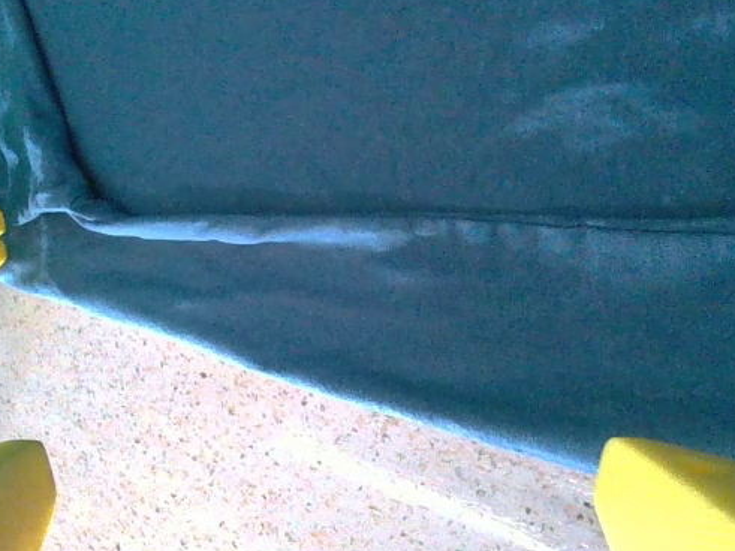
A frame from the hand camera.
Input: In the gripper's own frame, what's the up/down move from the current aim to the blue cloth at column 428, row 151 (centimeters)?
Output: 0.6 centimetres up
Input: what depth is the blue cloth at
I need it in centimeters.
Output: 22.7 centimetres
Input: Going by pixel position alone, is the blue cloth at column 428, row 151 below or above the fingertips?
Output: Above
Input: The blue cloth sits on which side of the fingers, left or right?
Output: Right
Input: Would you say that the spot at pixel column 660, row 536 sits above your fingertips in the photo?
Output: No
